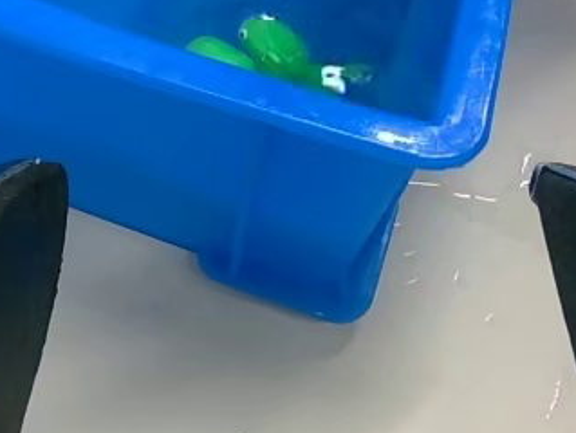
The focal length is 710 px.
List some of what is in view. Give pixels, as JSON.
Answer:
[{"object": "tub", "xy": [230, 175]}]

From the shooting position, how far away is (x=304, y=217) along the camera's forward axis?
170 millimetres

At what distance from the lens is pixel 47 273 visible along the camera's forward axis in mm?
89

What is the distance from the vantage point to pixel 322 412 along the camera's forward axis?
192mm

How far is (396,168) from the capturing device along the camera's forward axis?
14.4 cm

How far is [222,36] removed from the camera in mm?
238

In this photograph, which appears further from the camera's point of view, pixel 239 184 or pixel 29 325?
pixel 239 184

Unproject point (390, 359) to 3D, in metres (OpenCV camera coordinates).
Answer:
(0.029, 0.041, 0.202)

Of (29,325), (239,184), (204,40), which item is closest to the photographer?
(29,325)

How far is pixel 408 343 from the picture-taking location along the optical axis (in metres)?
0.205

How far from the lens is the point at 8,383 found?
2.85 inches

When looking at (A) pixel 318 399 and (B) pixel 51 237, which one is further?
(A) pixel 318 399

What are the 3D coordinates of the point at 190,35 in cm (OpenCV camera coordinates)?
(-3.3, -6.0, 23.6)

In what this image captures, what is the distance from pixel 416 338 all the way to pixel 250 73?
0.104 meters

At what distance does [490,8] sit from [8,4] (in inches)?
3.99

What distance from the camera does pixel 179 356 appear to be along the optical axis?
0.193 m

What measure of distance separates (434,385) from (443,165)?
0.088 metres

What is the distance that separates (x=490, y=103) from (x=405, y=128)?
2.1 cm
